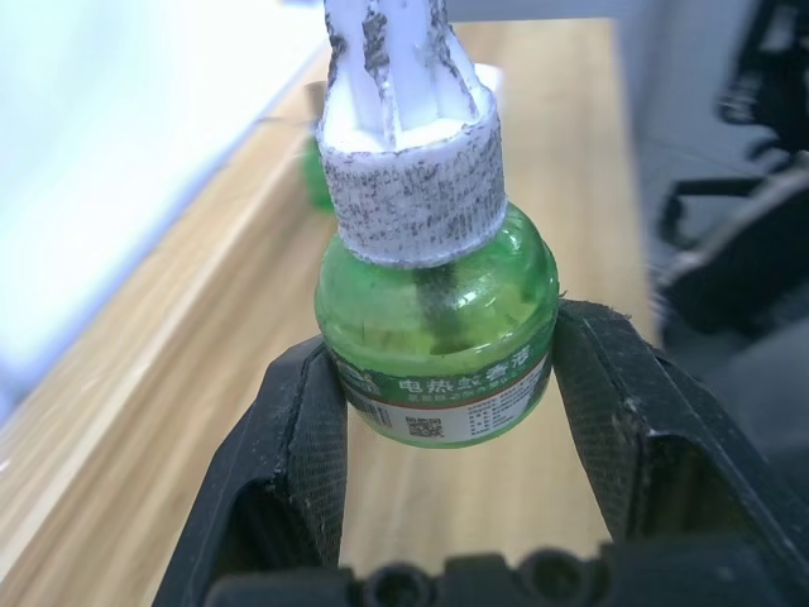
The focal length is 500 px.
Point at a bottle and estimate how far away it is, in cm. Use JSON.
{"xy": [436, 297], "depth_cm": 7.0}
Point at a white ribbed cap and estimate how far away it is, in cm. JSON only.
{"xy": [408, 132], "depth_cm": 5.9}
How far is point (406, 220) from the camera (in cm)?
6.2
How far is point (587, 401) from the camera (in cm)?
7.7
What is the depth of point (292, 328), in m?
0.234
